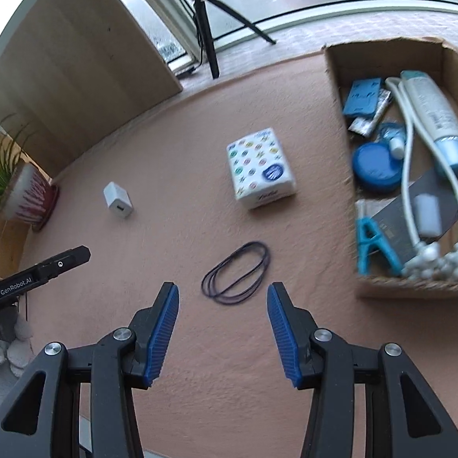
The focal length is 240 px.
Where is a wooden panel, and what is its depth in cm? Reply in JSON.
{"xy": [76, 55], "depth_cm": 34.5}
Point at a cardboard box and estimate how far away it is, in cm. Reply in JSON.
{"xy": [341, 118], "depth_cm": 15.6}
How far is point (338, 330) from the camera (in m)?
0.15
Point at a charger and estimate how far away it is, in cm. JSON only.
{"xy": [118, 201], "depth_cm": 30.6}
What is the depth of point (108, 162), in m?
0.44
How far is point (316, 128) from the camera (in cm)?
23.5
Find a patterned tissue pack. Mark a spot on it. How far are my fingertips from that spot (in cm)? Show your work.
Where the fingertips would meet: pixel (223, 291), depth ≈ 12.9 cm
Patterned tissue pack: pixel (260, 168), depth ≈ 21.1 cm
Ahead = object depth - fingertip depth = 21.1 - 12.9 = 8.2 cm
Right of the fingertips ≈ 3.4 cm
Down from the fingertips ≈ -8.7 cm
Distance = √(ahead² + right² + down²) = √(8.2² + 3.4² + (-8.7)²) = 12.4 cm
